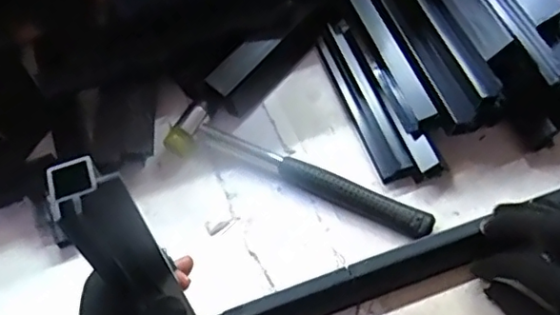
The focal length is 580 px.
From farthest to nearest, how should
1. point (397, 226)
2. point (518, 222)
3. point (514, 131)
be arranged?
point (514, 131) > point (397, 226) > point (518, 222)

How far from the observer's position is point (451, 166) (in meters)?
0.50

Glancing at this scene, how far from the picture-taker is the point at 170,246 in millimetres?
470

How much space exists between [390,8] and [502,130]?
0.494ft

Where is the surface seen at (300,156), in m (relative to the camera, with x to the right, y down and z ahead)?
(0.018, -0.001, 0.513)

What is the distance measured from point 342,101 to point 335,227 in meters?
0.13

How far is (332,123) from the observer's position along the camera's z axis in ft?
1.74

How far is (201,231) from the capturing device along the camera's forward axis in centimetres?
47.9

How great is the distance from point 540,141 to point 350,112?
0.540ft

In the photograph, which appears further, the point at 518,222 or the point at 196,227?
the point at 196,227

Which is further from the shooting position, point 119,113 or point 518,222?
point 119,113

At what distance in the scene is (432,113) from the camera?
475mm

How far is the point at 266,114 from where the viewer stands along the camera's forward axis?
0.54m

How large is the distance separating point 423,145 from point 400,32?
0.357ft

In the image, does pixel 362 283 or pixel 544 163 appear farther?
pixel 544 163

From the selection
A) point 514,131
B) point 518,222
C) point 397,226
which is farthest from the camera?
point 514,131

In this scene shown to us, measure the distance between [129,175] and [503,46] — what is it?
330 mm

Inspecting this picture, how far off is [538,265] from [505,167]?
0.407ft

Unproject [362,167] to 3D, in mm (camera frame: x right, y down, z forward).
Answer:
(73, 8, 510)

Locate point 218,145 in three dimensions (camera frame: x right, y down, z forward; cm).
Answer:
(-5.5, -1.1, 51.8)

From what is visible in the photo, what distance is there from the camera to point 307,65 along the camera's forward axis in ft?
1.87

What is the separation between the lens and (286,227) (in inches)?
18.76

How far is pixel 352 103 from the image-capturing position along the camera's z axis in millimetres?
529
